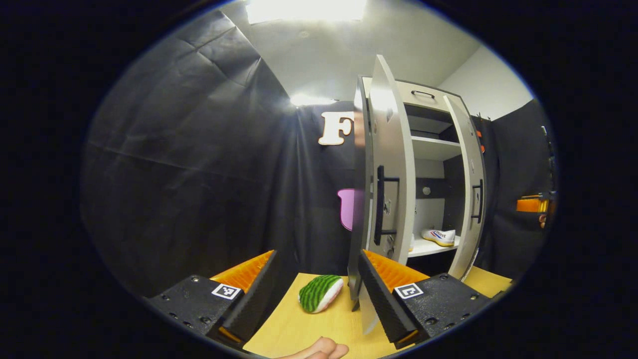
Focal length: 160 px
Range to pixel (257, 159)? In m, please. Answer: 0.642
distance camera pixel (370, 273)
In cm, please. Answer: 10.0
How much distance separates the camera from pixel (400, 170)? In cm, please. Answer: 24.4
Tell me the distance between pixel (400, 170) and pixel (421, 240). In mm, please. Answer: 557
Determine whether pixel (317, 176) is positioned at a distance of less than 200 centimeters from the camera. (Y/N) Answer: Y
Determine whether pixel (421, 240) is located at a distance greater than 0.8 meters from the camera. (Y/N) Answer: N
